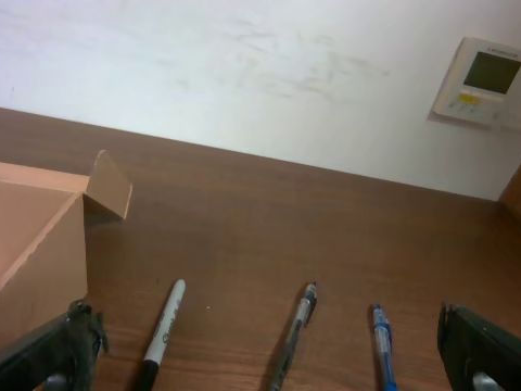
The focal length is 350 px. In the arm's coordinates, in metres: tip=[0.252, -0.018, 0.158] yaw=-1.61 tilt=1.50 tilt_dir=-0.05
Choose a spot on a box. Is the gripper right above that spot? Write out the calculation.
Box: pixel (10, 211)
Where the gripper would land: below the image
Gap right in the image ≈ -0.174 m
Gap up in the image ≈ 0.147 m
Image right, in the arm's axes = (cos(yaw), sin(yaw)) = (cos(-1.61), sin(-1.61)) = (-0.039, -0.999)
Image up, in the arm's axes = (-sin(yaw), cos(yaw)) = (0.999, -0.039)
Move = gap right · image right + gap up · image up = -0.174 · (-0.039, -0.999) + 0.147 · (0.999, -0.039) = (0.154, 0.168) m
Goal = tip + move = (0.252, -0.018) + (0.154, 0.168) = (0.406, 0.150) m
Length of the move = √(0.154² + 0.168²) = 0.228 m
Lined up (within 0.02 m)? 0.228 ≥ 0.02, so no
